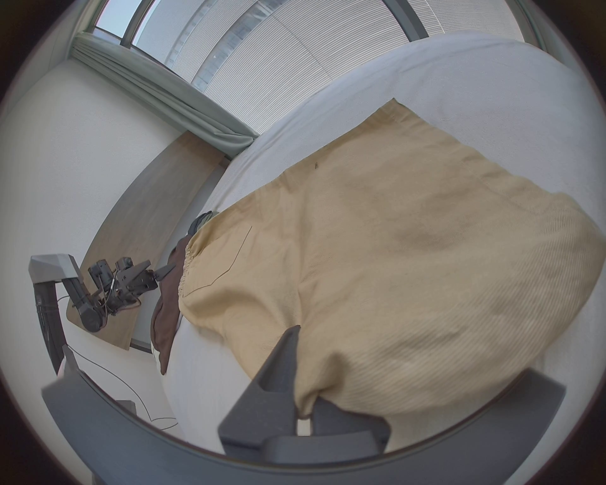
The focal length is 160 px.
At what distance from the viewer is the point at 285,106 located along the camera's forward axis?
0.955 meters

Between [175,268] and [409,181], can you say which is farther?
[175,268]

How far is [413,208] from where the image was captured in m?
0.108

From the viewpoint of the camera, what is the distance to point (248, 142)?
1.063m

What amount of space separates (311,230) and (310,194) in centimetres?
6.1

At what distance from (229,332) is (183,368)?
0.703 ft

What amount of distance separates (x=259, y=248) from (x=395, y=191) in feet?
0.574

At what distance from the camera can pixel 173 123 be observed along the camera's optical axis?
2.880ft

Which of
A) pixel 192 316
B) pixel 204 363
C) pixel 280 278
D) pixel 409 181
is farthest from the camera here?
pixel 192 316

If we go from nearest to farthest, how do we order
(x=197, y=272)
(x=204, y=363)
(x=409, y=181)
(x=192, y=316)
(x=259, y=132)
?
(x=409, y=181) → (x=204, y=363) → (x=192, y=316) → (x=197, y=272) → (x=259, y=132)

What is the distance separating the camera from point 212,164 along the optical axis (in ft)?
3.622

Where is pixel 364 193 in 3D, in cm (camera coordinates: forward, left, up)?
(14.8, -6.0, 4.8)

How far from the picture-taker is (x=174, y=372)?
0.799ft

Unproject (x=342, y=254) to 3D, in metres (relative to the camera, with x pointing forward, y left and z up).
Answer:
(0.128, -0.032, -0.009)

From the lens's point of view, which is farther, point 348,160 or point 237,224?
point 237,224

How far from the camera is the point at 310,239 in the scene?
0.520 ft

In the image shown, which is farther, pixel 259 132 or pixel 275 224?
pixel 259 132

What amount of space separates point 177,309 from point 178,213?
0.773 m

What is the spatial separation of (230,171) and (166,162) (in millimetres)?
513

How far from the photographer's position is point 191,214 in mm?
934

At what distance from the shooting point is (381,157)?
0.506ft

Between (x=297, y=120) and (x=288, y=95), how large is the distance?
0.675 meters

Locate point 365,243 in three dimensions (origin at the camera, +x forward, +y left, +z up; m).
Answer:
(0.121, -0.049, 0.000)
